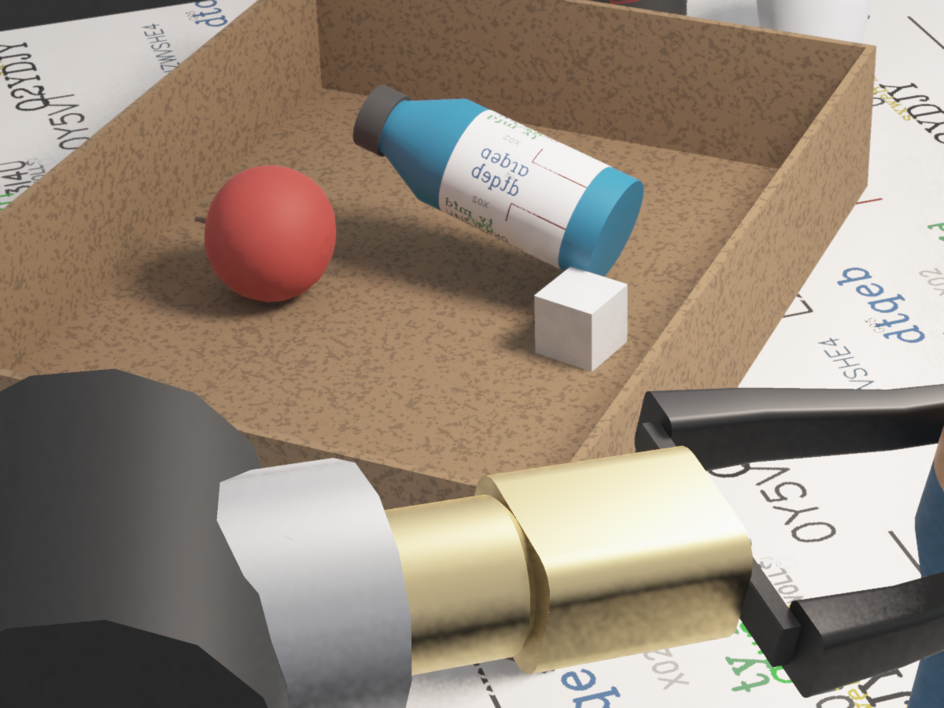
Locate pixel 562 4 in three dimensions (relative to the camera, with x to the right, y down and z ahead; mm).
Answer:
(45, -172, 1243)

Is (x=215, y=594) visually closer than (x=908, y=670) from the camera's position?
Yes

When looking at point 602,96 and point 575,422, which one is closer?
point 575,422

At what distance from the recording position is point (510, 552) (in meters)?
0.632

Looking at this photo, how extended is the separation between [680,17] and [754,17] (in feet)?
0.609

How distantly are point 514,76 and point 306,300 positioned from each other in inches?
7.88

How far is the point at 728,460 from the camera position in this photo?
0.714m

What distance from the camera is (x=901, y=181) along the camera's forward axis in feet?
4.039

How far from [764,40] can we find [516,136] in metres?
0.162

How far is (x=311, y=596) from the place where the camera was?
596 millimetres

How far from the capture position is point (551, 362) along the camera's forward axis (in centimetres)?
109.4

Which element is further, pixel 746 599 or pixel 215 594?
pixel 746 599

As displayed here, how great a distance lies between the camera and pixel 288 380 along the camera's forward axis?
3.567ft

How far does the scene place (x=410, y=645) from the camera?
0.606 metres

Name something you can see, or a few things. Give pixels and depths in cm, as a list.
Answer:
- block (580, 318): 107.6 cm

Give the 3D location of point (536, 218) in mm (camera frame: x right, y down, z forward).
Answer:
(28, -59, 1100)

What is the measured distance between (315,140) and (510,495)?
65.2 centimetres

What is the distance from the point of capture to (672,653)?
92.8 cm
